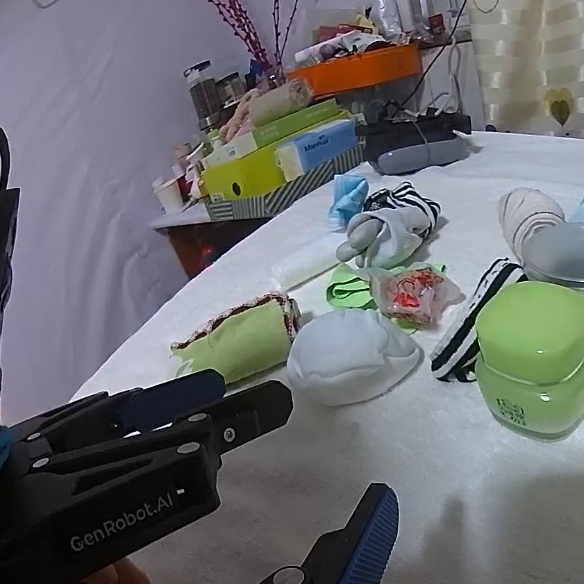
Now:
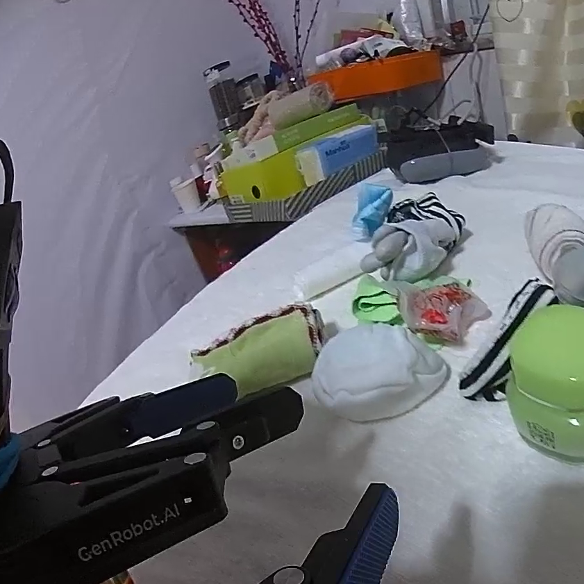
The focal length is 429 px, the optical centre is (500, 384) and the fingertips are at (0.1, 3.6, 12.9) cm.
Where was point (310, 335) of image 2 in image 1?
[285, 323]
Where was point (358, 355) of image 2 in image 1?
[329, 339]
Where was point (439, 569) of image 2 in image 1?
[417, 551]
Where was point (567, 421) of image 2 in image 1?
[537, 397]
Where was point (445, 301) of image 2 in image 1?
[417, 285]
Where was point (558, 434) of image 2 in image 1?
[528, 410]
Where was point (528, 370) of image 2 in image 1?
[495, 345]
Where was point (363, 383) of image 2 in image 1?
[334, 365]
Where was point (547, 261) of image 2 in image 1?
[520, 243]
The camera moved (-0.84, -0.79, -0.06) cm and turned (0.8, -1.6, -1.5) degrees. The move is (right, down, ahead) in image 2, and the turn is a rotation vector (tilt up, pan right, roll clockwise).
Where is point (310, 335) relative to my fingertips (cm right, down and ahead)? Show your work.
Same point in image 1: (285, 323)
Lens distortion: too large to triangulate
Depth ≈ 26.0 cm
Right of the camera ≈ -12.5 cm
Down from the camera ≈ -3.2 cm
Offset = (right, down, depth) − fingertips = (-12.5, -3.2, 26.0) − (0.1, 3.6, 12.9) = (-12.6, -6.8, 13.1) cm
Between the fingers? no
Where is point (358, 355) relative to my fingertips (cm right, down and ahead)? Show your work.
Same point in image 1: (329, 339)
Lens distortion: too large to triangulate
Depth ≈ 21.9 cm
Right of the camera ≈ -7.5 cm
Down from the camera ≈ -1.5 cm
Offset = (right, down, depth) − fingertips = (-7.5, -1.5, 21.9) − (0.1, 3.6, 12.9) = (-7.6, -5.1, 9.0) cm
Between the fingers? no
